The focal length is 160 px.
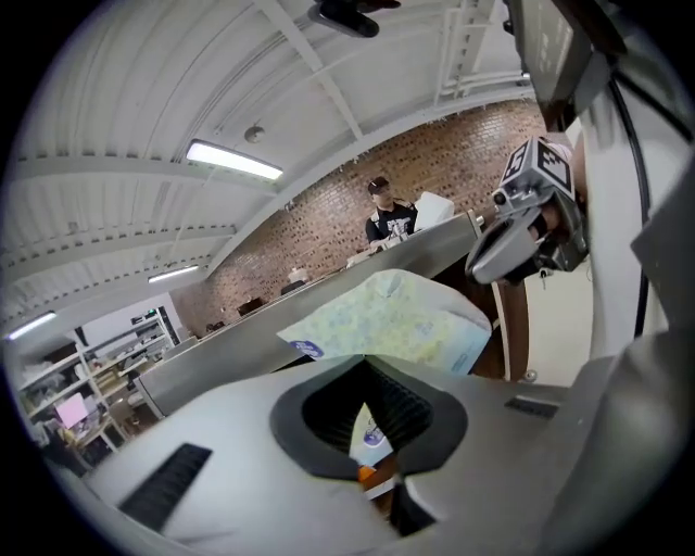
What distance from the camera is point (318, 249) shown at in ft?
7.56

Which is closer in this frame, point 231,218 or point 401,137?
point 401,137

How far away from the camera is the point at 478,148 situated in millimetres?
1495

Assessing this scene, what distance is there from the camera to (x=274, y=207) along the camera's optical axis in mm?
2318

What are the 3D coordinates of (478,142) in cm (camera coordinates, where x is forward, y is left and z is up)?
(147.2, -163.4, 173.6)

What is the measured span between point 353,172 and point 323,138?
598 mm

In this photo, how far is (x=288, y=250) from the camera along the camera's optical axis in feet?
7.95

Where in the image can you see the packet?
[391, 317]

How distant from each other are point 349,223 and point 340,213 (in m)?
0.18

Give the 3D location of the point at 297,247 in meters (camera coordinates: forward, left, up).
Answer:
(2.379, 0.852, 0.424)

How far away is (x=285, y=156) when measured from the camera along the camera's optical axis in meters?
1.76

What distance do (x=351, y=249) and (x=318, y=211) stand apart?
0.71m

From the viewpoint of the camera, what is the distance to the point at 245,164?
1.21m

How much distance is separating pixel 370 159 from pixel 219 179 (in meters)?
1.85

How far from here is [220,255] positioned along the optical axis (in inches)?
113.20

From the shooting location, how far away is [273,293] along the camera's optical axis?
8.750ft

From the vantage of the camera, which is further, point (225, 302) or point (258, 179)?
point (225, 302)

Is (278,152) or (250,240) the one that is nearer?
(278,152)
